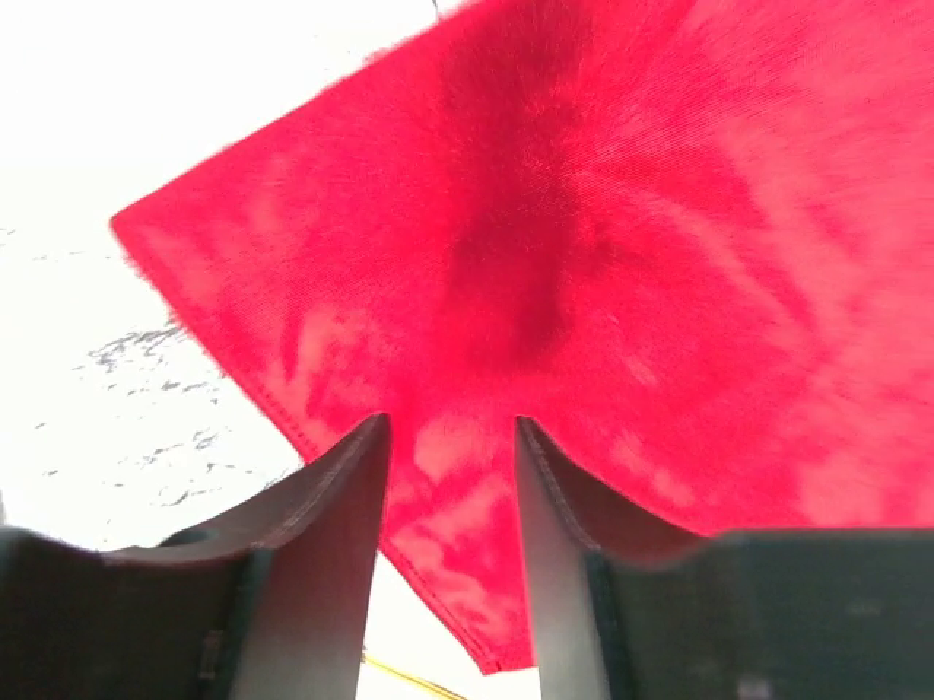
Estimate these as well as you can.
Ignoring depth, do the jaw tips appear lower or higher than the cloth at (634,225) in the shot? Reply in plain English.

In the shot, the jaw tips appear lower than the cloth at (634,225).

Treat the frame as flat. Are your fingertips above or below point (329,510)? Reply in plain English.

In the frame, the fingertips are above point (329,510).

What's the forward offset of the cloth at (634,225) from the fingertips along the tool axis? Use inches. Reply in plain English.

Estimated 1.6 inches.

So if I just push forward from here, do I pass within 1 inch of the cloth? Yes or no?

no

